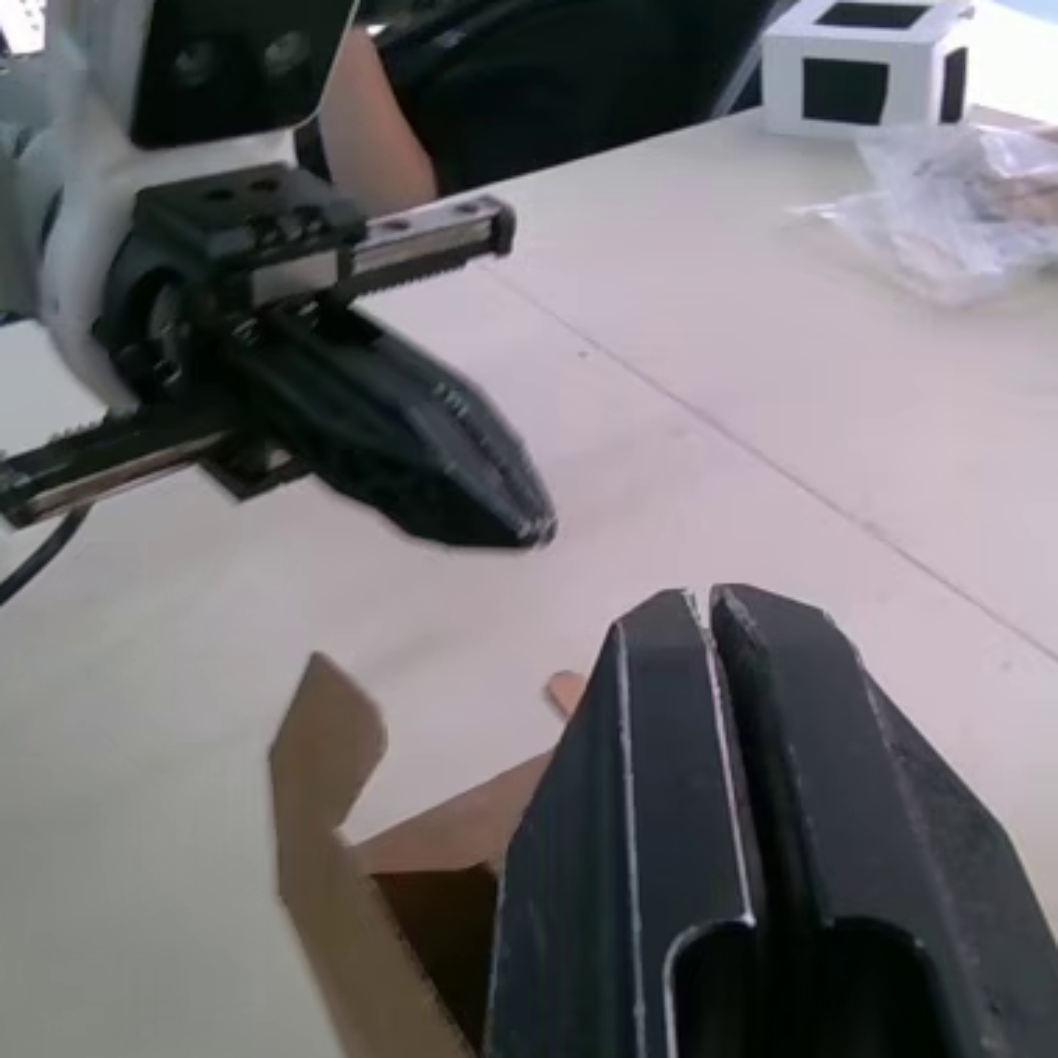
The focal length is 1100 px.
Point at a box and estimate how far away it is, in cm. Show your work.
Location: (855, 60)
Edges: (762, 60), (968, 73)
Span in the image = √((968 − 762)² + (73 − 60)²) = 206 px
Real span ≈ 11.9 cm
Distance = focal length × real span ÷ span in the image = 1100 × 11.9 ÷ 206 = 63.5 cm
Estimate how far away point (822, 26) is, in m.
0.63
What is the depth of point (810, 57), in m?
0.63
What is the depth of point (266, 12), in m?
0.20
